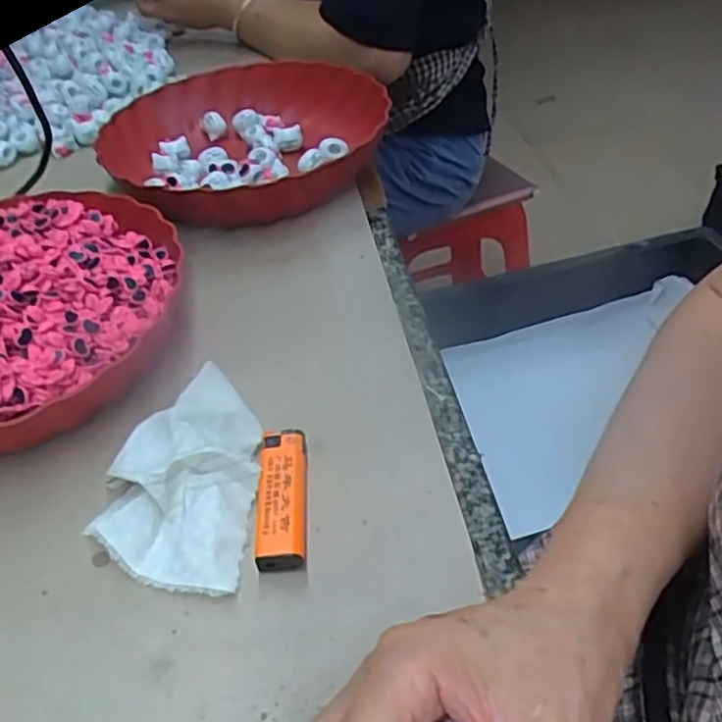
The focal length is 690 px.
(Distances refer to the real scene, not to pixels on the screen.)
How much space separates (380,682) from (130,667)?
0.15 metres

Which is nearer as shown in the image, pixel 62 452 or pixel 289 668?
pixel 289 668

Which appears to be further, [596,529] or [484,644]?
[596,529]

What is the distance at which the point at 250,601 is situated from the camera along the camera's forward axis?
0.32 meters

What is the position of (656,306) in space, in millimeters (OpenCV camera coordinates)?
(340, -63, 790)

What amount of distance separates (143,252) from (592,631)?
38.4cm

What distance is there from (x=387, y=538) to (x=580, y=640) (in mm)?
131

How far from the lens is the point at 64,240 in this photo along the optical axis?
0.46 metres

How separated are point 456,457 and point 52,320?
0.25 m

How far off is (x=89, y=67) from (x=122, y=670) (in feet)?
2.15

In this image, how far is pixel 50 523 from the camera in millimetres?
362

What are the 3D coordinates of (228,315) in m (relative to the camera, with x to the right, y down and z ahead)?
(-0.095, -0.032, 0.490)

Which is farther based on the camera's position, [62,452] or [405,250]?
[405,250]

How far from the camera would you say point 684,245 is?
0.77 meters

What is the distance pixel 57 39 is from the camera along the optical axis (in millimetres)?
799

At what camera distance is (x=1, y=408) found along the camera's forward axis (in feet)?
1.22

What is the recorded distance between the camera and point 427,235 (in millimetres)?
1100

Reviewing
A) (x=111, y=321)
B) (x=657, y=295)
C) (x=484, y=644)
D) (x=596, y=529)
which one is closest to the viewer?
(x=484, y=644)

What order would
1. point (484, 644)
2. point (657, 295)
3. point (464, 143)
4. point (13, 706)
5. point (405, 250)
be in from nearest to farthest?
point (484, 644) → point (13, 706) → point (657, 295) → point (464, 143) → point (405, 250)

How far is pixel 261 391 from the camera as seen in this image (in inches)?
16.88

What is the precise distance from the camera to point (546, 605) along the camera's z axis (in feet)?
0.76

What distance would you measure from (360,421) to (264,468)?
6.9 cm

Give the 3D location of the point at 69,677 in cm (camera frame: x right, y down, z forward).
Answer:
(-12.9, 13.9, 30.3)
